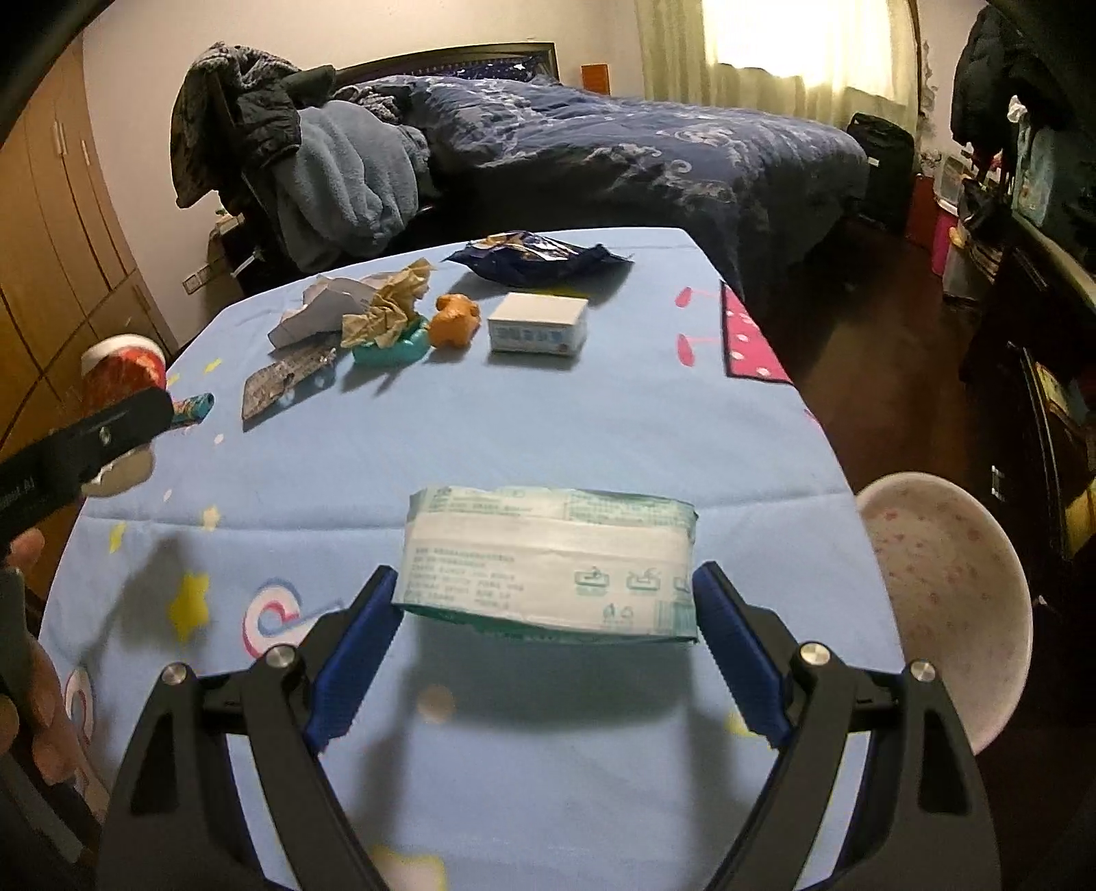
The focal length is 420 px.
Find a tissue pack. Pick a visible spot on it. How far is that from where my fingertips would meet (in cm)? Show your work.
Where the fingertips would meet: at (553, 572), depth ≈ 12.9 cm
Tissue pack: at (549, 563), depth ≈ 10.8 cm
Ahead = object depth - fingertip depth = 10.8 - 12.9 = -2.1 cm
Right of the fingertips ≈ -0.1 cm
Down from the fingertips ≈ -0.9 cm
Total distance = √(ahead² + right² + down²) = √((-2.1)² + (-0.1)² + (-0.9)²) = 2.3 cm
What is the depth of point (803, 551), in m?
0.137
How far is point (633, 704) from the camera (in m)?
0.113
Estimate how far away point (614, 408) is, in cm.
19.8
